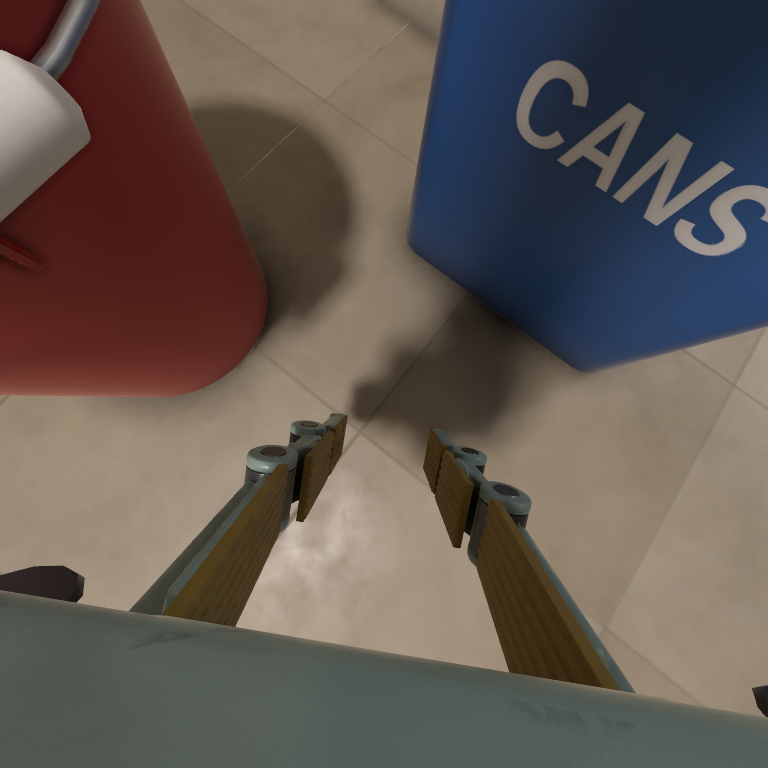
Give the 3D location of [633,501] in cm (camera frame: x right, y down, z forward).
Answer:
(26.2, 12.3, 29.2)

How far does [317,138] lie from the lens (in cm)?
35.4

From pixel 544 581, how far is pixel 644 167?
0.661 feet

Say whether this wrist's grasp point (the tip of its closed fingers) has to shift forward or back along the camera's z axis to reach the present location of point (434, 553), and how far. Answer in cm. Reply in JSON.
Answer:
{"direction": "forward", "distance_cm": 8.1}

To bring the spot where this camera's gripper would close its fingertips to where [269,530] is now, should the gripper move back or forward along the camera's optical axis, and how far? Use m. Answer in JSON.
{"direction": "back", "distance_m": 0.096}

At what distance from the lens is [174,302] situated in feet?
0.551

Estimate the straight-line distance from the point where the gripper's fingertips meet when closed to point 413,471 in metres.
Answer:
0.107

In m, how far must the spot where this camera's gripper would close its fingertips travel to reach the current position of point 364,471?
0.103

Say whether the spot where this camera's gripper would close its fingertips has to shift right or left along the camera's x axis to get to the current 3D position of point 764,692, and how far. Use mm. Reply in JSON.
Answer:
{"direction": "right", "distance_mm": 44}

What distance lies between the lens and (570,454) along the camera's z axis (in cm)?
29.8

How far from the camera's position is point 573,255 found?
8.11 inches

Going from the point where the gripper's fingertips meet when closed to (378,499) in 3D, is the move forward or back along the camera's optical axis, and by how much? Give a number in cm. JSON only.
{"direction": "forward", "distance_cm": 8.7}

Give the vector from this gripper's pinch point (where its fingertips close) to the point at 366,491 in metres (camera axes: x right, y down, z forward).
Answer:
(-0.019, 0.062, 0.088)

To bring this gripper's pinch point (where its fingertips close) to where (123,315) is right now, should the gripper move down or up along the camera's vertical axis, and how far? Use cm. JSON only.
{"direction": "up", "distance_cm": 8.3}

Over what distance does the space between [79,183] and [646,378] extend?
0.466 m

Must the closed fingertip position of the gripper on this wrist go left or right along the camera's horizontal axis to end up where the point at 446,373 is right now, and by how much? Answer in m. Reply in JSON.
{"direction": "right", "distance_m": 0.068}

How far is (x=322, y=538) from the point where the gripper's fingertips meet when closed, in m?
0.144

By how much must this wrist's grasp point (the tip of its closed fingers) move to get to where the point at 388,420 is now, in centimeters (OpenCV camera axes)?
(0.4, -0.9, 10.1)

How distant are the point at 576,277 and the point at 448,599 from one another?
0.309 meters

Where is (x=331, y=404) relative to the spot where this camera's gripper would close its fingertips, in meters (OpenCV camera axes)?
(-0.057, -0.026, 0.102)
